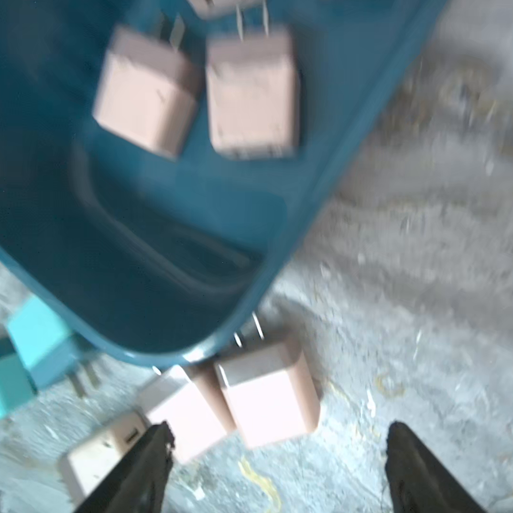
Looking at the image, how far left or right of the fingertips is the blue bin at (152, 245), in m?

left by 0.082 meters

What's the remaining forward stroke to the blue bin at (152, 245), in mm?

119 millimeters

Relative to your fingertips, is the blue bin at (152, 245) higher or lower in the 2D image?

higher

